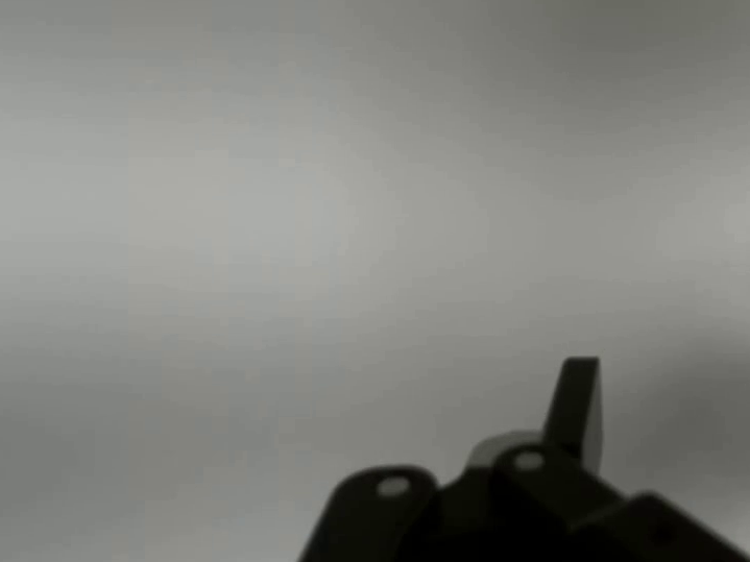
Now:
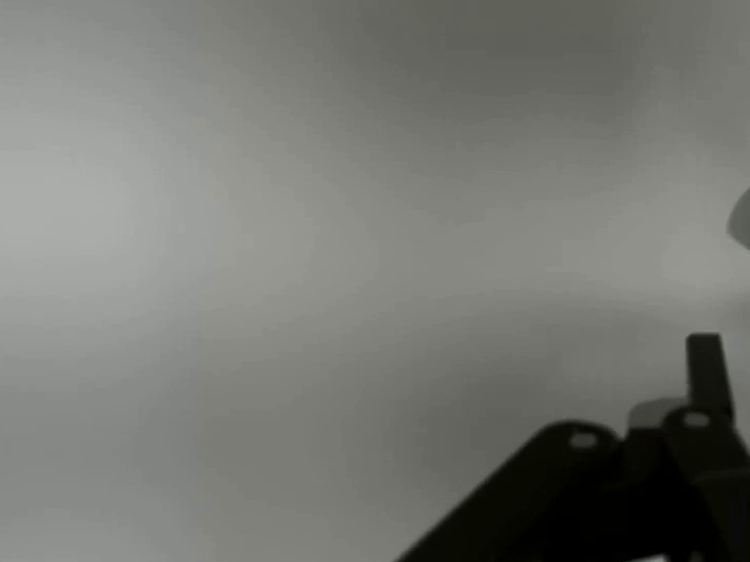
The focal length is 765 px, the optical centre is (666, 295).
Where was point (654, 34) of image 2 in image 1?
[720, 16]
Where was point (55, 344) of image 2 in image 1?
[288, 253]
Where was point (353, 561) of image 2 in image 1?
[489, 421]
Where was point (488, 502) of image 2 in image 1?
on the gripper
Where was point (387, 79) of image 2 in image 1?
[512, 57]
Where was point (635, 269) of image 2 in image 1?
[701, 208]
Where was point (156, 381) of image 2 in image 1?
[354, 281]
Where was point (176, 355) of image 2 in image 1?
[367, 263]
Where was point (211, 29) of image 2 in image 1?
[386, 20]
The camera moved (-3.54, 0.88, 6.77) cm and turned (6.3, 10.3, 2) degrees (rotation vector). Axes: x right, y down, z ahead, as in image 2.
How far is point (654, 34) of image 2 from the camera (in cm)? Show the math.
Same point in image 1: (720, 16)
Lens distortion: small
Corrected for the turn = (720, 16) rotated by (-6.3, -10.3, -2) degrees = (574, 108)
Disparity in x = 574 − 654 = -80 px
Pixels from centre = 574 − 666 = -92 px
Depth = (focal length × move right − pixels from centre × move ahead) / disparity = (765 × (-3.54) − (-92) × 6.77) / (-80) = (-2708.1 − (-622.84)) / (-80) = -2085.26 / (-80) = 26.1 cm
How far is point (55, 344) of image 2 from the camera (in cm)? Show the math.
Same point in image 1: (288, 253)
Lens distortion: small
Corrected for the turn = (288, 253) rotated by (-6.3, -10.3, -2) degrees = (98, 355)
Disparity in x = 98 − 55 = 43 px
Pixels from centre = 98 − 666 = -568 px
Depth = (focal length × move right − pixels from centre × move ahead) / disparity = (765 × (-3.54) − (-568) × 6.77) / 43 = (-2708.1 − (-3845.36)) / 43 = 1137.26 / 43 = 26.4 cm
